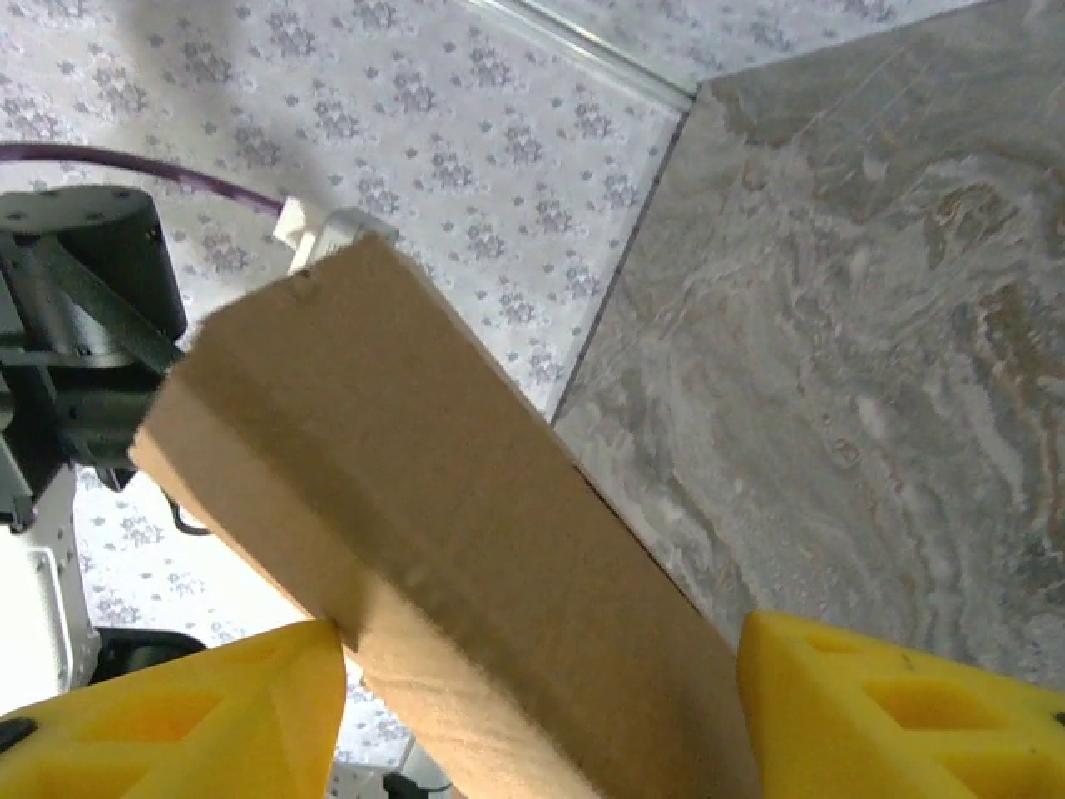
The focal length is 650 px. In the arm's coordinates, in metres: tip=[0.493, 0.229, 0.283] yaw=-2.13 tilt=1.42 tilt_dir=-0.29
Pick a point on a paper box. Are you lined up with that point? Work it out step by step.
Paper box: at (450, 550)
Going straight down, the gripper lands at: (542, 646)
Offset right in the picture ≈ 0.014 m, ignoring height (the point only appears left of the landing spot because of the viewpoint)
Offset up in the picture ≈ 0.002 m
Picture right, in the arm's axes = (cos(yaw), sin(yaw)) = (cos(-2.13), sin(-2.13)) = (-0.531, -0.848)
Picture up, in the arm's axes = (-sin(yaw), cos(yaw)) = (0.848, -0.531)
Move = offset right * picture right + offset up * picture up = 0.014 * (-0.531, -0.848) + 0.002 * (0.848, -0.531) = (-0.006, -0.013) m
Target = tip + move = (0.493, 0.229) + (-0.006, -0.013) = (0.487, 0.216) m
Distance to move = sqrt((-0.006)^2 + (-0.013)^2) = 0.014 m
Lined up (within 0.02 m)? 0.014 < 0.02, so yes
